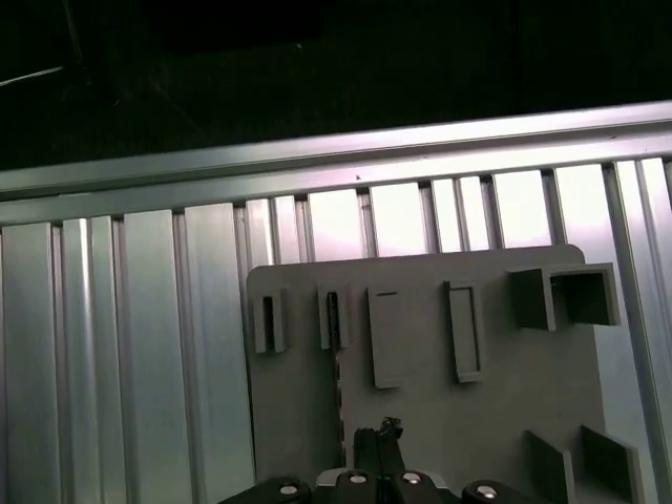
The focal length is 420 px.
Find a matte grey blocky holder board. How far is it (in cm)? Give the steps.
Position in the image: (465, 345)
Opposite edges: (251, 398), (598, 374)
Apparent size = sqrt((598 - 251)^2 + (398 - 374)^2) = 348 px
Physical size ≈ 21.0 cm
Distance from the camera = focal length * physical size / apparent size = 420 * 21.0 / 348 = 25.3 cm
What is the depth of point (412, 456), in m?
0.245
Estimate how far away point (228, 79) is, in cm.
107.0
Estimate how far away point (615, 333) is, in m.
0.256
